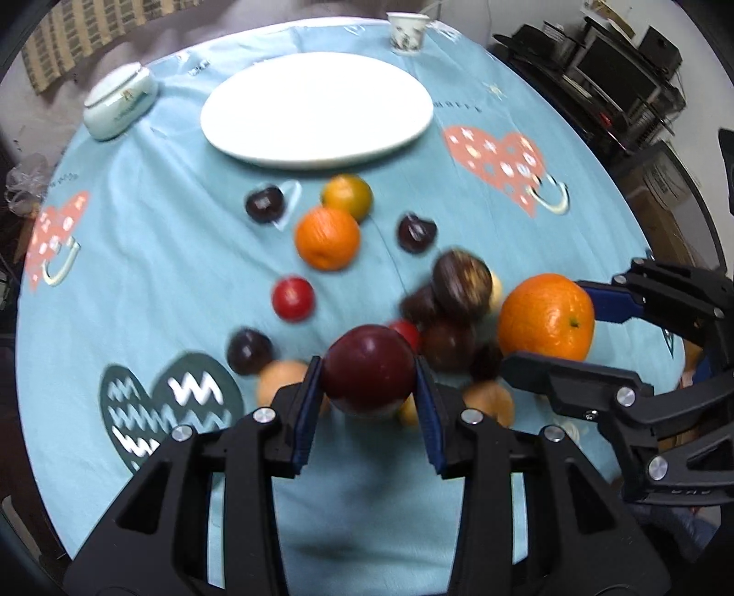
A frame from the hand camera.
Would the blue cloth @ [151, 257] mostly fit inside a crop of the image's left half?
Yes.

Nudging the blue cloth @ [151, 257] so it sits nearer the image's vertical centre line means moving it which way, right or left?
Right.

